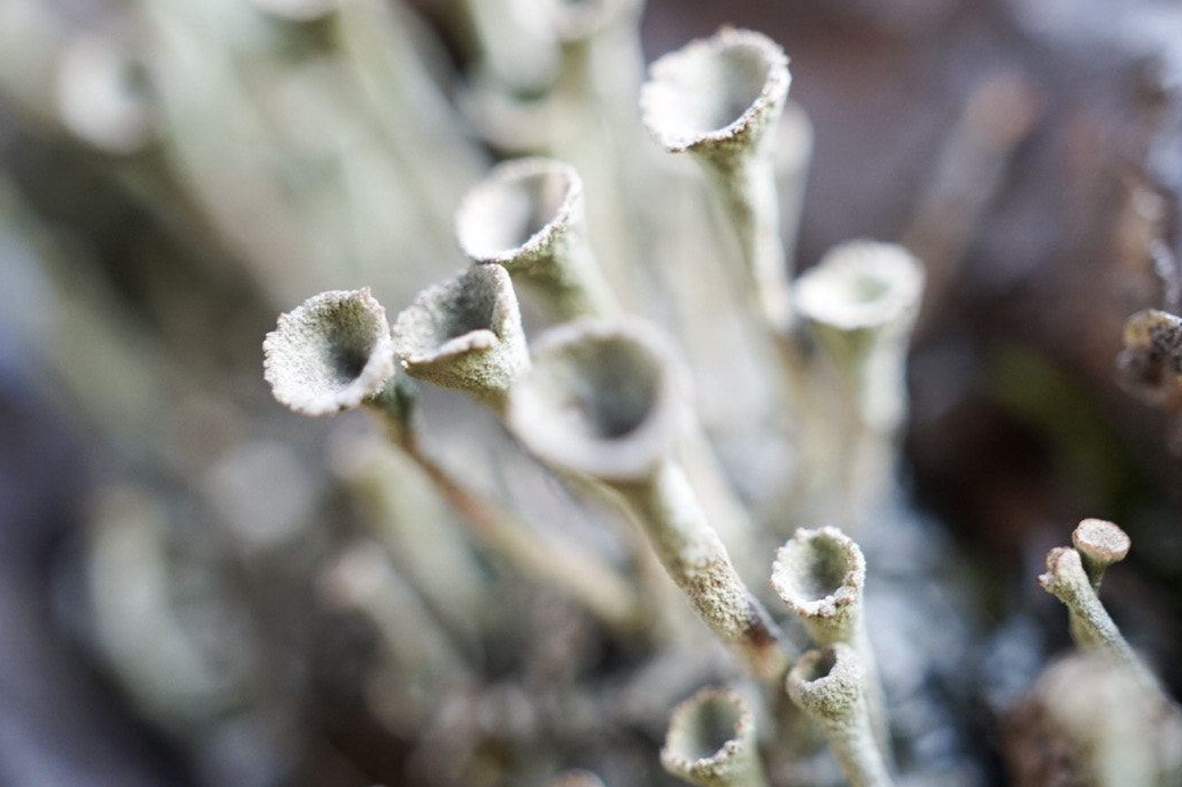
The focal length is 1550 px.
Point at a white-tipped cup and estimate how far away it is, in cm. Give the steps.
Position in the image: (630, 454)
Endpoints: (552, 329), (776, 678)
Size in the image = √((776 - 552)² + (678 - 329)²) = 415 px
True size ≈ 1.2 cm
Depth = focal length · true size / size in the image = 1550 · 1.2 / 415 = 4.5 cm
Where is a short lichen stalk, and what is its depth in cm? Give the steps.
Position in the image: (365, 375)
Endpoints: (323, 294), (635, 626)
Size in the image = √((635 - 323)² + (626 - 294)²) = 456 px
True size ≈ 1.6 cm
Depth = focal length · true size / size in the image = 1550 · 1.6 / 456 = 5.4 cm
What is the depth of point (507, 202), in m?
0.06
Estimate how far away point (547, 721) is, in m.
0.07
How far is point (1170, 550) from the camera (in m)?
0.07
